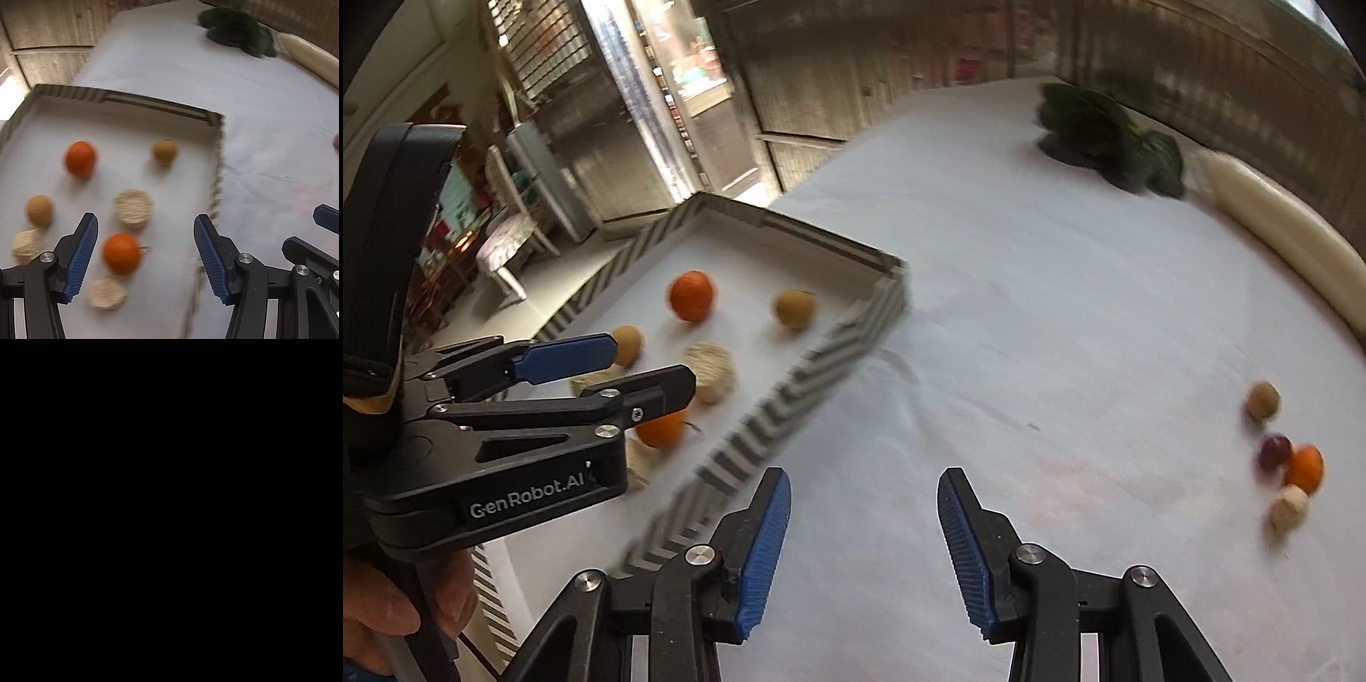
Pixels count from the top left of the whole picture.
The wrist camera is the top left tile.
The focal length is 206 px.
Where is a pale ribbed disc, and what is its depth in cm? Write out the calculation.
Pixel: (133, 208)
Edges: (114, 210), (152, 210)
Size in the image = 152 - 114 = 38 px
Physical size ≈ 3.0 cm
Depth = focal length × physical size / size in the image = 206 × 3.0 / 38 = 16.3 cm
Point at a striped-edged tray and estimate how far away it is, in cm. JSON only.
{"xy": [219, 165], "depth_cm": 16.9}
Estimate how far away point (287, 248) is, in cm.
10.6
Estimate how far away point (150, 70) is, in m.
0.277
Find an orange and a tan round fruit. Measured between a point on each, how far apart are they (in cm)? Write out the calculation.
Orange: at (80, 159), depth ≈ 17.0 cm
Tan round fruit: at (164, 151), depth ≈ 18.5 cm
Gap across the image ≈ 7.3 cm
Depth gap = 18.5 - 17.0 = 1.5 cm
Distance = √(gap across the image² + depth gap²) = √(7.3² + 1.5²) = 7.5 cm
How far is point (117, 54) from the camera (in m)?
0.301
